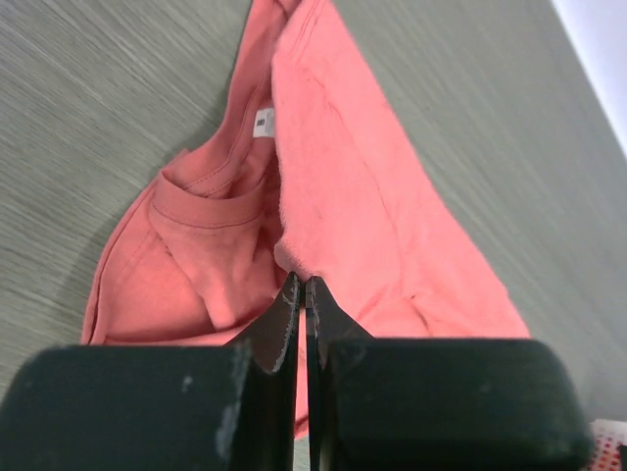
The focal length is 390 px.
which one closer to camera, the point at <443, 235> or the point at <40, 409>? the point at <40, 409>
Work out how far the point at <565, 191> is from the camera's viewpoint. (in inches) about 20.9 in
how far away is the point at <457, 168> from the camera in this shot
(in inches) about 15.9 in
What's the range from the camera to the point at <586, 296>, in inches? about 22.7 in
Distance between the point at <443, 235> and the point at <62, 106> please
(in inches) about 12.3 in
